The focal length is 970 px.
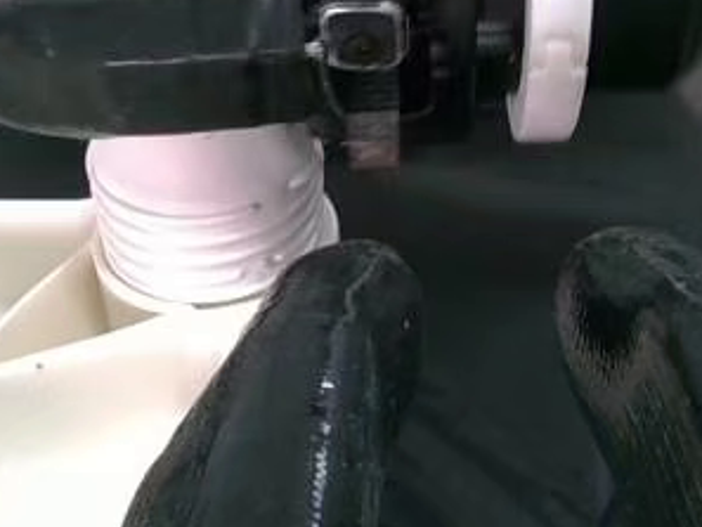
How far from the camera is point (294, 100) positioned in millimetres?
144

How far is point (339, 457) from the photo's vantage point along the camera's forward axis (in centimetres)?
6.7

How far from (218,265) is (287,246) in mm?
14

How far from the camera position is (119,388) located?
0.596 feet

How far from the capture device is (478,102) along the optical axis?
0.160 metres

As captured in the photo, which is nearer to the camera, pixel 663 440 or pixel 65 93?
pixel 663 440

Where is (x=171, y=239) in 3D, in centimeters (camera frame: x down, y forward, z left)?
(-0.4, 18.0, 3.3)

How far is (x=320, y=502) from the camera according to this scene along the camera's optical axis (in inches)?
2.49

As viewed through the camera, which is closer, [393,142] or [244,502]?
[244,502]

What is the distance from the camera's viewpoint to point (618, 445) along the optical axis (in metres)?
0.085

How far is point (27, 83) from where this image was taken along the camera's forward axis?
14.2cm

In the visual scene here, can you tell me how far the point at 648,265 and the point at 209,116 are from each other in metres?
0.081

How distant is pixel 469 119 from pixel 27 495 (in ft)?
0.347

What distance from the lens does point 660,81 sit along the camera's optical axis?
16.1 cm

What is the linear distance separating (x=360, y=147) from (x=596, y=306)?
0.075 meters

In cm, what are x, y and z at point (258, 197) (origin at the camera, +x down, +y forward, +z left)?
(-1.2, 17.9, 1.7)

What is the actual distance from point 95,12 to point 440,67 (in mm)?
53

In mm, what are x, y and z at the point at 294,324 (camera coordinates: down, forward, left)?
(5, 79, 4)

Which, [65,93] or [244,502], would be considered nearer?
[244,502]

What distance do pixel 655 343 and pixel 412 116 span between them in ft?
0.303

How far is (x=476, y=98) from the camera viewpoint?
0.522 ft
